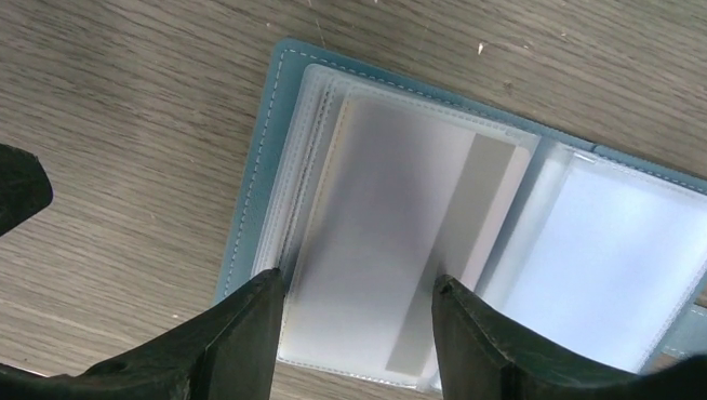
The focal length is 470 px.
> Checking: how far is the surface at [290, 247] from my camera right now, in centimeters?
Somewhere near 14.7 cm.
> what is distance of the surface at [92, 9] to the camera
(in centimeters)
About 14.4 cm.
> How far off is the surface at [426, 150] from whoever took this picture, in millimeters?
It's 136 mm away.
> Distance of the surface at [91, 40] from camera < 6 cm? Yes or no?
no
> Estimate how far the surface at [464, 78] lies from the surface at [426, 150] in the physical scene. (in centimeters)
They're about 2.8 cm apart.
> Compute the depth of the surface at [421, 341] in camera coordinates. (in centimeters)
Estimated at 15.6 cm.
